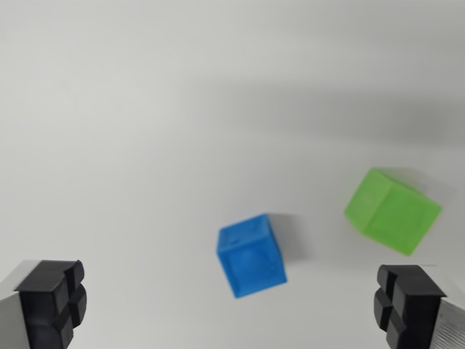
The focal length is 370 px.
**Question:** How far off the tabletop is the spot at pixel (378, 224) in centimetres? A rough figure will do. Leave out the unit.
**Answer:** 5

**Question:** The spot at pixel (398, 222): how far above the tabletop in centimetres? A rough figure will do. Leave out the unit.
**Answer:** 5

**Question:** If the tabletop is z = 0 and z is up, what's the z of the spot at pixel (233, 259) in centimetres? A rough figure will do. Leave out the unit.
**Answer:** 5

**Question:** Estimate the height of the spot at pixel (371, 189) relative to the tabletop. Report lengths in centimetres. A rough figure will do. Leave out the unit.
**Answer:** 3

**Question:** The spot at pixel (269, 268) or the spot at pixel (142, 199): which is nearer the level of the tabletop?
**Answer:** spot at pixel (142, 199)

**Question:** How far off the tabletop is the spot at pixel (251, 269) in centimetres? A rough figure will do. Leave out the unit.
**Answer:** 5

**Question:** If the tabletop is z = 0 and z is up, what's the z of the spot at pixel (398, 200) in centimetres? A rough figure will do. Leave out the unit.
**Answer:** 5

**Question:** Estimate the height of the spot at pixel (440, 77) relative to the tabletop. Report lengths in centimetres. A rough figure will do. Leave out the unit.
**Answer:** 0

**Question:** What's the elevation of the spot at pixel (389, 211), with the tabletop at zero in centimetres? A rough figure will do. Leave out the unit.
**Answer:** 5

